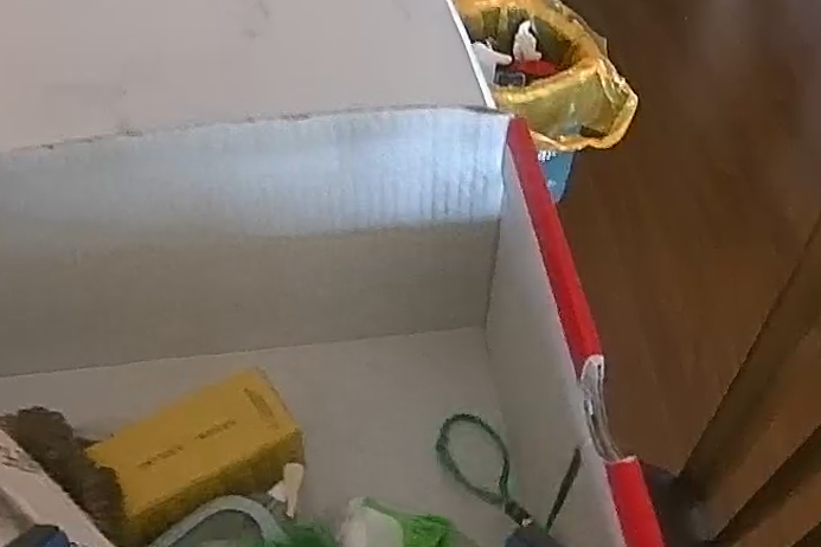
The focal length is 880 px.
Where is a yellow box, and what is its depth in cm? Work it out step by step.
Location: (228, 439)
Edges: (122, 489), (289, 415)
Size in the image = sqrt((289 - 122)**2 + (489 - 415)**2) = 183 px
Physical size ~ 5.8 cm
Depth = focal length * physical size / size in the image = 880 * 5.8 / 183 = 27.9 cm
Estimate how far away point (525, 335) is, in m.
0.27
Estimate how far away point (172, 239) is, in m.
0.29
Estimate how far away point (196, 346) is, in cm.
33.6
